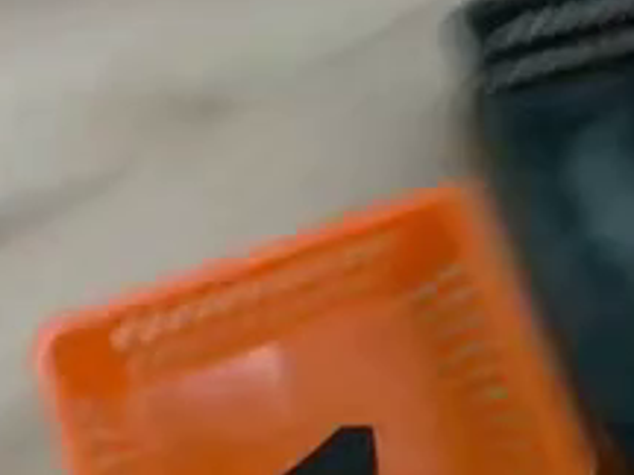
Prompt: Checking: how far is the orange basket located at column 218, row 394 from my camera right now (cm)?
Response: 31.0 centimetres

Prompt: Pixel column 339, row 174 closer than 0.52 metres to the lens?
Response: yes

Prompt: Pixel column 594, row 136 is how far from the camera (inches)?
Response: 13.9 inches

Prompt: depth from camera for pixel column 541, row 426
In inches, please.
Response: 9.7 inches

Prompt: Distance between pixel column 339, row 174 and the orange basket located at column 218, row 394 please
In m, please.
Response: 0.090 metres

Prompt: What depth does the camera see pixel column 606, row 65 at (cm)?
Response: 35.5 centimetres

